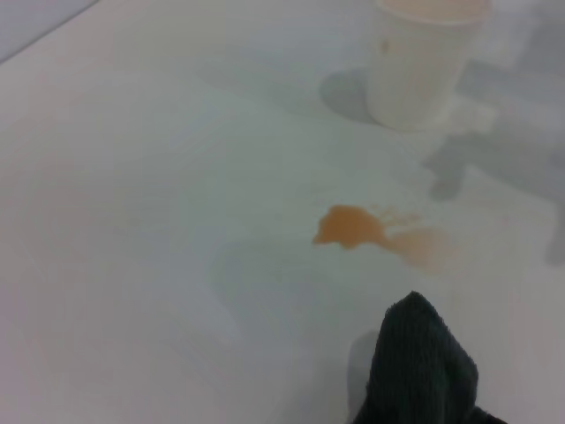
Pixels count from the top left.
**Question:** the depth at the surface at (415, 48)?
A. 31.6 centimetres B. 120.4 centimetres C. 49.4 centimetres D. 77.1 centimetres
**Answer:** A

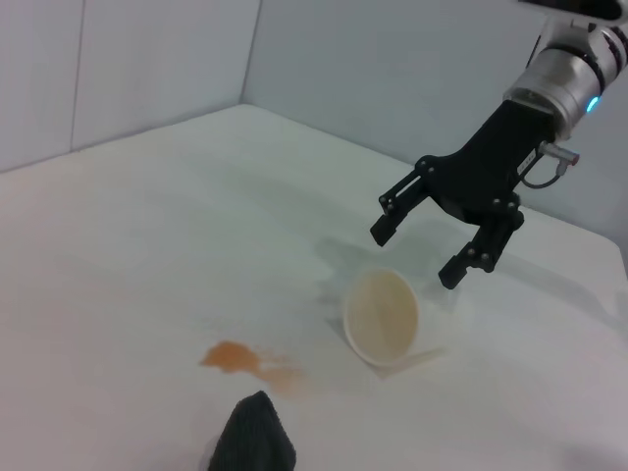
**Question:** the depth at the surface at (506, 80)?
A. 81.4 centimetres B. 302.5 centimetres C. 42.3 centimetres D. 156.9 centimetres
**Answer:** A

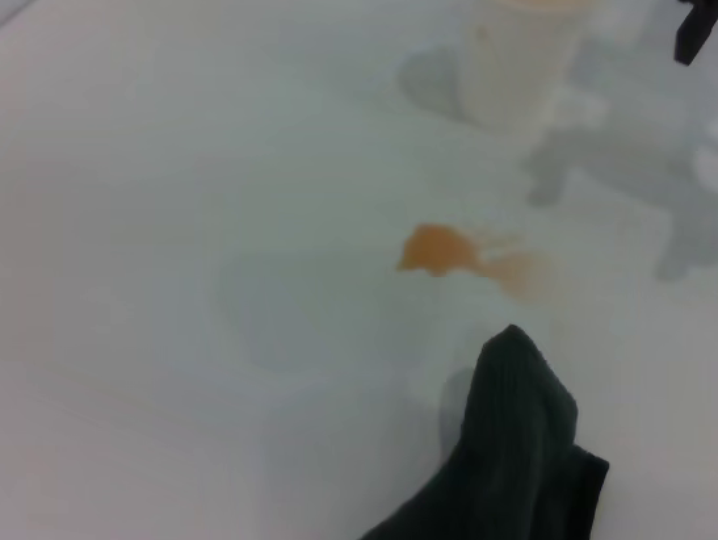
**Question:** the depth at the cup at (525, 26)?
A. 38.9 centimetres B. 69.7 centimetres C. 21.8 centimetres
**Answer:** A

